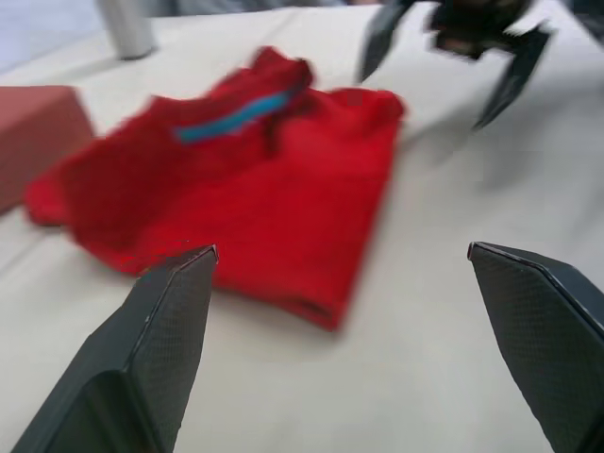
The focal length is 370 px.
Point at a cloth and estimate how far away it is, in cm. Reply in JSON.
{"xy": [267, 169], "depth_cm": 25.9}
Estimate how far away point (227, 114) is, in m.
0.267
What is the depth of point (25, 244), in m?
0.256
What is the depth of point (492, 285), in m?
0.090
